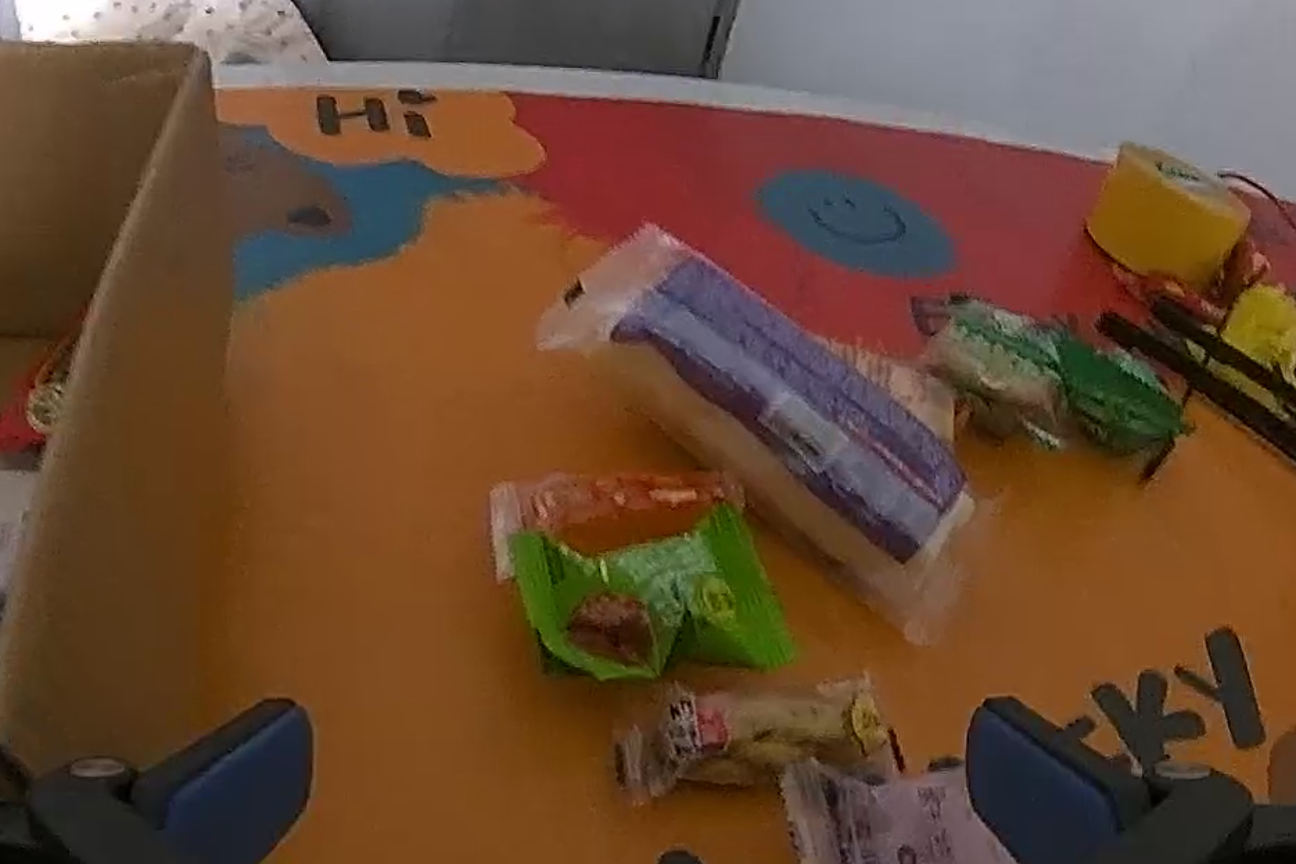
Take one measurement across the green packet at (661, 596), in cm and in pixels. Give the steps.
Real size ≈ 6.0 cm
Endpoints: (525, 614), (770, 583)
Size in the image = √((770 − 525)² + (614 − 583)²) = 247 px
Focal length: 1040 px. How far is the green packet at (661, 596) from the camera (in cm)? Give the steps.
Depth = focal length × real size / size in the image = 1040 × 6.0 / 247 = 25.3 cm
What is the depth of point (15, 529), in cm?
19.3
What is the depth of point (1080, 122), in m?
1.061
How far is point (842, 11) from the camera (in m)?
1.564
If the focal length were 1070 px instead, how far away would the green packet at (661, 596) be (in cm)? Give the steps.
Depth = focal length × real size / size in the image = 1070 × 6.0 / 247 = 26.0 cm
